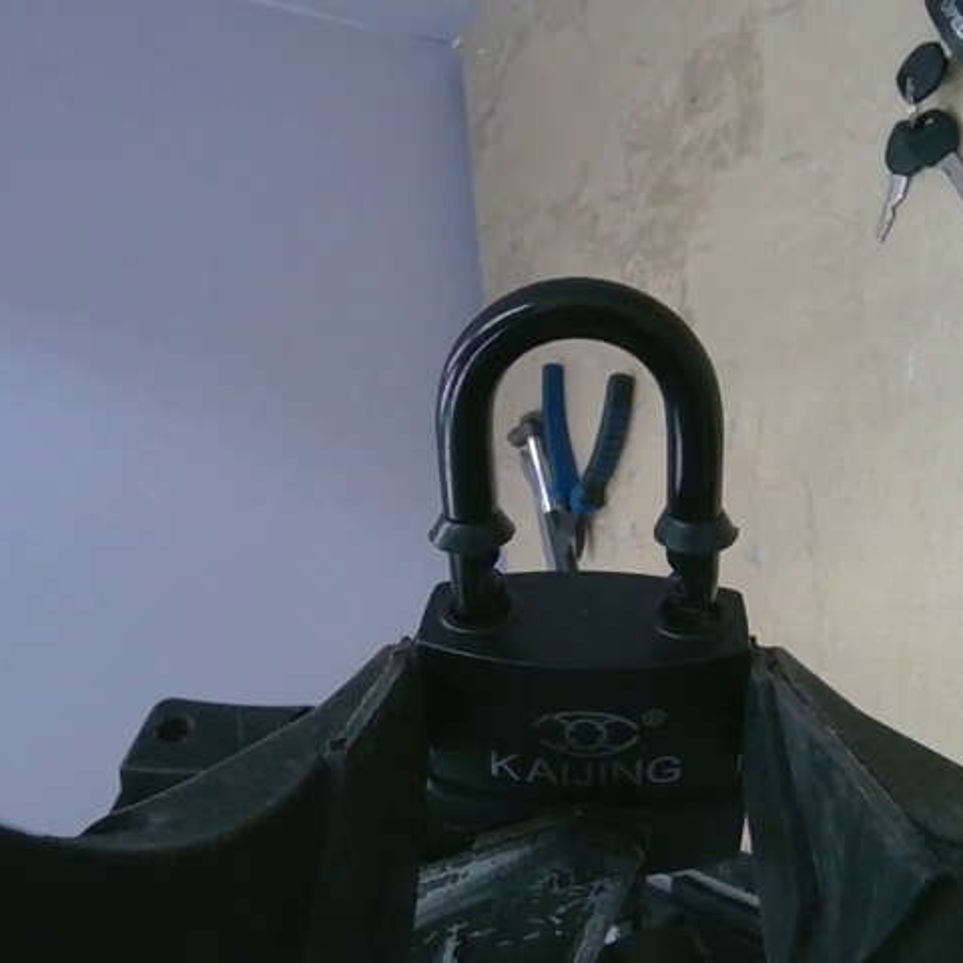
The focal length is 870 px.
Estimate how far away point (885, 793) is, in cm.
8.0
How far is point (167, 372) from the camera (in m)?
0.702
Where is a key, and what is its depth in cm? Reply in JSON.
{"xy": [921, 75], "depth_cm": 37.5}
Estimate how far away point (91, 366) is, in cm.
67.5
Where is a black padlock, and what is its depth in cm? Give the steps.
Location: (584, 663)
Edge pixels: (576, 807), (602, 280)
Size in pixels = √((602 - 576)² + (807 - 280)²) = 528 px
Actual size ≈ 8.0 cm
Distance from the camera = focal length · actual size / size in pixels = 870 · 8.0 / 528 = 13.2 cm
